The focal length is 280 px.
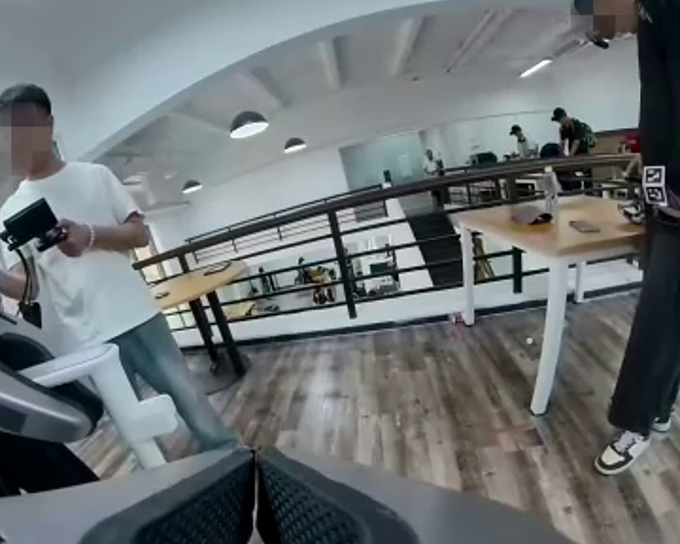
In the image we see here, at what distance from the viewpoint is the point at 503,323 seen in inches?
77.24

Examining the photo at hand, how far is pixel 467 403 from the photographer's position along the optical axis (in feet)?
4.38

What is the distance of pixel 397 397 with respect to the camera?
1465 mm

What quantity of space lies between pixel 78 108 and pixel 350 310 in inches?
125.20

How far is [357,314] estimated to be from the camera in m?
2.33

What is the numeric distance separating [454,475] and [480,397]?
0.48 metres

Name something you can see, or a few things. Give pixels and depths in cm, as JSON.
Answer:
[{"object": "white handle", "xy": [114, 393], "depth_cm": 13.8}]

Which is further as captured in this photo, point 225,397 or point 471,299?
point 471,299

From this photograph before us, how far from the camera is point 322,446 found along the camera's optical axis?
3.935ft

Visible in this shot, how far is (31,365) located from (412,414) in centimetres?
148.3

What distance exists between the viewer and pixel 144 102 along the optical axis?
182.6 centimetres

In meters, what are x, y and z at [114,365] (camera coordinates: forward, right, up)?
(0.141, -0.145, -0.060)

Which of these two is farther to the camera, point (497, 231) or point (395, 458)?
point (497, 231)

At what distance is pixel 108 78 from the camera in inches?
69.71

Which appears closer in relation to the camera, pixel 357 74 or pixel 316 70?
pixel 316 70

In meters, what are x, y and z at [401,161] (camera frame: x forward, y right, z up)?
(8.259, 1.822, 3.146)

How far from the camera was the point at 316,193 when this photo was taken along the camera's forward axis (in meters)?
7.55

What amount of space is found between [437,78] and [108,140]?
7.32 m
